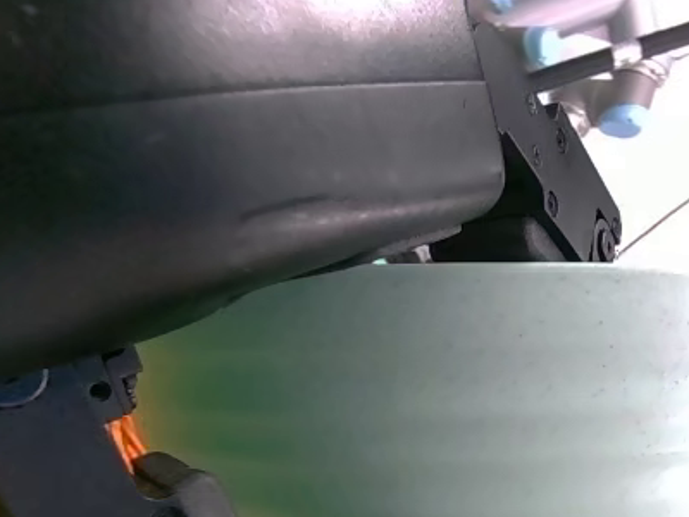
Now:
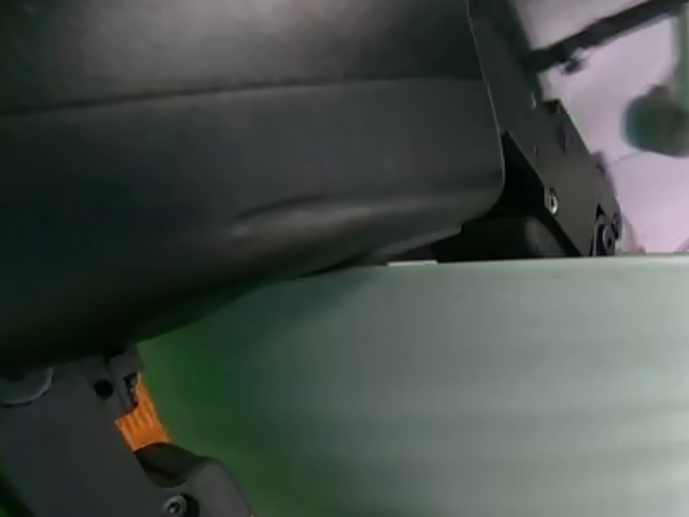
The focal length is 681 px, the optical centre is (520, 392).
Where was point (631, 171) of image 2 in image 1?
hidden
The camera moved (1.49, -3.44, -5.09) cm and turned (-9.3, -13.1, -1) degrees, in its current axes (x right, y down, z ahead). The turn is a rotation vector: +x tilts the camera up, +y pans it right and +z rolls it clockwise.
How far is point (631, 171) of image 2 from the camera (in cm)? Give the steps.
Match in image 1: hidden, so can't triangulate
Depth by eye ≈ 172.9 cm
